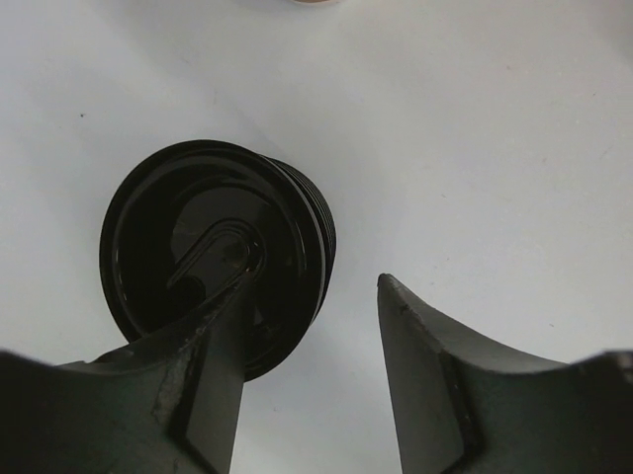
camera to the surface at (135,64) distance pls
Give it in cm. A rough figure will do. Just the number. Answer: 22
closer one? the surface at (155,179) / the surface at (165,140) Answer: surface at (155,179)
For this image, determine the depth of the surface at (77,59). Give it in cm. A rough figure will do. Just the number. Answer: 22
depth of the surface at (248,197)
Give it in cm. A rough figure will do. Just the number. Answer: 15
